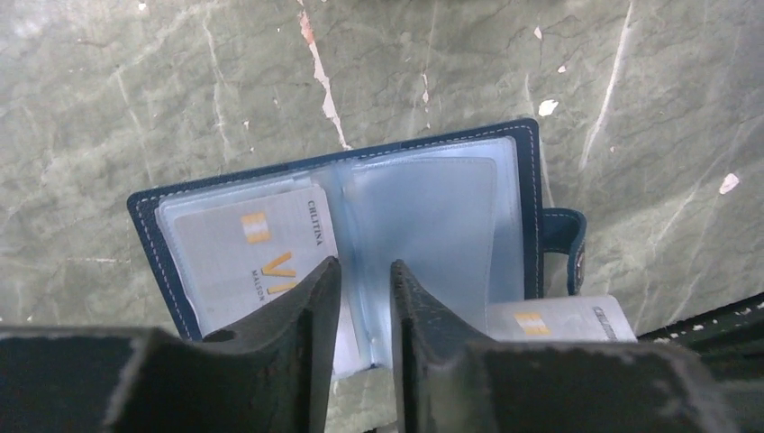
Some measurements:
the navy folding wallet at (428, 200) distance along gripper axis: 0.021 meters
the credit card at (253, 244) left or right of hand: left
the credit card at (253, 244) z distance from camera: 0.144 meters
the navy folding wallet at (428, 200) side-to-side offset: right: 0.024 meters
